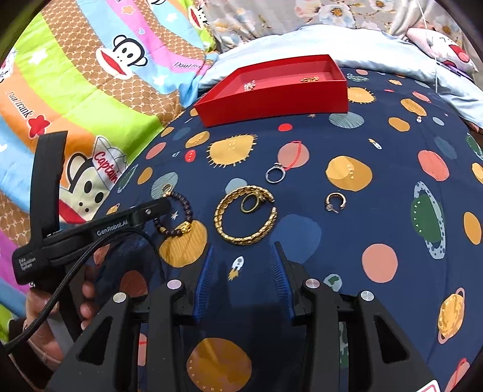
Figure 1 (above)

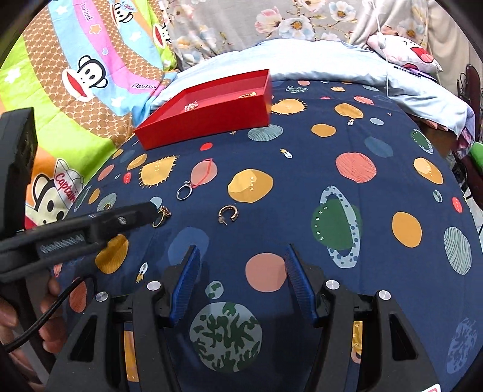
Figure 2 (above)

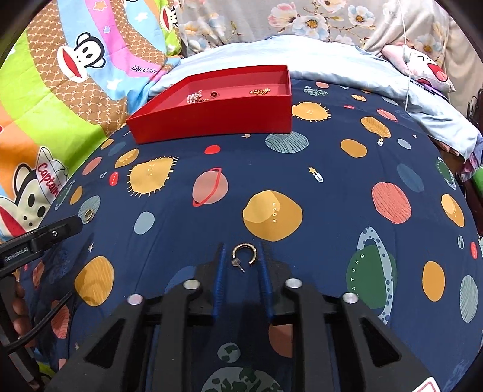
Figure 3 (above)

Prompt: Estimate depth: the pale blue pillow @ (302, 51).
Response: Looks like 59.3 cm.

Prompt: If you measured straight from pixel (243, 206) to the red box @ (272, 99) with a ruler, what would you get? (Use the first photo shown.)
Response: Roughly 16.3 cm in a straight line.

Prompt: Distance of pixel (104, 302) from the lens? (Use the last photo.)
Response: Its depth is about 11.0 cm.

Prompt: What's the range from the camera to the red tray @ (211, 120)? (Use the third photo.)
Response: The camera is 21.3 cm from the red tray @ (211, 120).

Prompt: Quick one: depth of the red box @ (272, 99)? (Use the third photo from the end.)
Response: 23.3 cm from the camera.

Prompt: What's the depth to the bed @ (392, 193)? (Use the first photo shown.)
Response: Roughly 12.7 cm from the viewpoint.

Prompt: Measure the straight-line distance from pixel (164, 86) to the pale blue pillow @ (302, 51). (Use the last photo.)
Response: It's about 61.7 cm.

